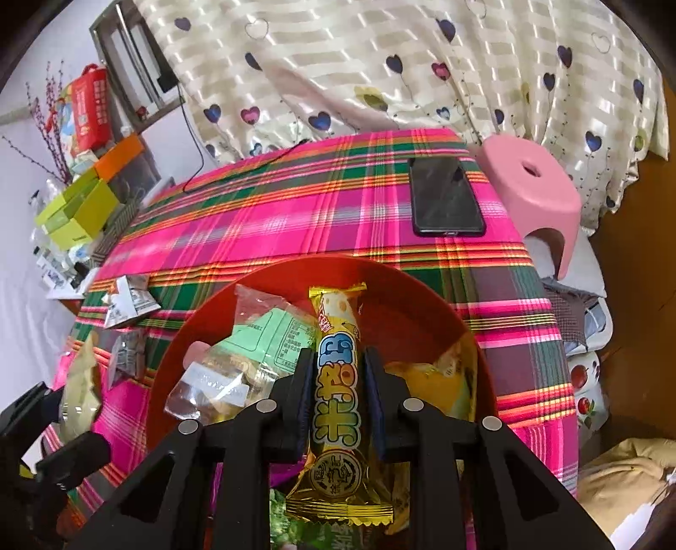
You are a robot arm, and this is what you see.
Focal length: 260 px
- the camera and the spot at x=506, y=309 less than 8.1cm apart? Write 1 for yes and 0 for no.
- 0
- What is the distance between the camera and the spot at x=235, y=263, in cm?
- Its depth is about 28.1cm.
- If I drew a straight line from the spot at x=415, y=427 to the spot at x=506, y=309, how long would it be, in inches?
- I get 6.1in.
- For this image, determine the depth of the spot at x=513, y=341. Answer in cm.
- About 15.8cm.
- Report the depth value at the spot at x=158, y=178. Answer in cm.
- The depth is 69.1cm.
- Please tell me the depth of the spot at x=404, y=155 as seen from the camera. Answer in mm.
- It's roughly 352mm from the lens.
